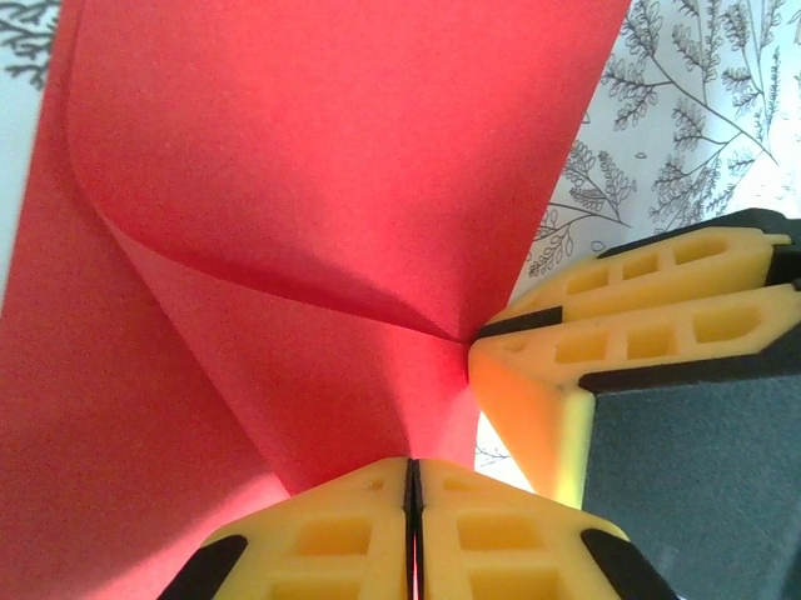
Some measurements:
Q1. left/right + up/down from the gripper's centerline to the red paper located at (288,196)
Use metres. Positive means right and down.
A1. [-0.02, -0.05]

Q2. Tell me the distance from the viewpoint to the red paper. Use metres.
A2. 0.08

